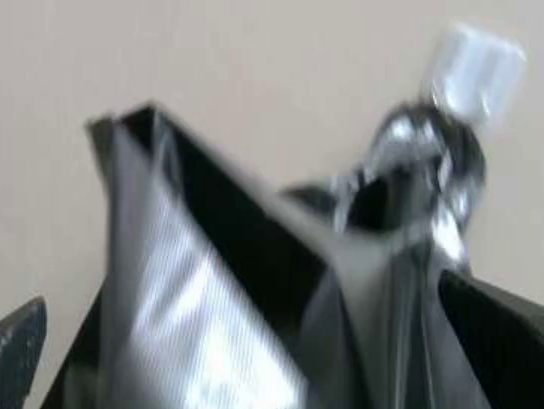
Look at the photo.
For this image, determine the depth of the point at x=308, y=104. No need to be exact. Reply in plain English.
The distance between the lens and the point at x=308, y=104 is 297 millimeters.
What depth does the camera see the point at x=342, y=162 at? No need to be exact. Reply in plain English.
The camera is separated from the point at x=342, y=162 by 281 millimeters.
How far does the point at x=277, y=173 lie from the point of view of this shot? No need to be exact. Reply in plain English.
The photo places the point at x=277, y=173 at a depth of 295 millimeters.
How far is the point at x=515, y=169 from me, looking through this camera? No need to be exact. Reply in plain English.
The photo places the point at x=515, y=169 at a depth of 249 millimeters.
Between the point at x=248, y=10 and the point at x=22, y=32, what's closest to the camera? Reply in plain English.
Of the two, the point at x=248, y=10 and the point at x=22, y=32, the one nearest the camera is the point at x=248, y=10.
